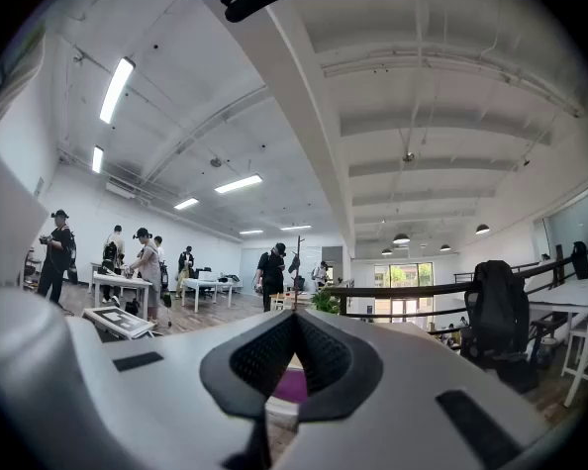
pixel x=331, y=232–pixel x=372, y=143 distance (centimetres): 399
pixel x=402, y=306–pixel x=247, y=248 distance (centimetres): 833
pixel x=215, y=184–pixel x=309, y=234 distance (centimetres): 411
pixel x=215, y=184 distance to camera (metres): 4.18
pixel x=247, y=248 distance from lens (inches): 272
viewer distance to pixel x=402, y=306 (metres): 6.25
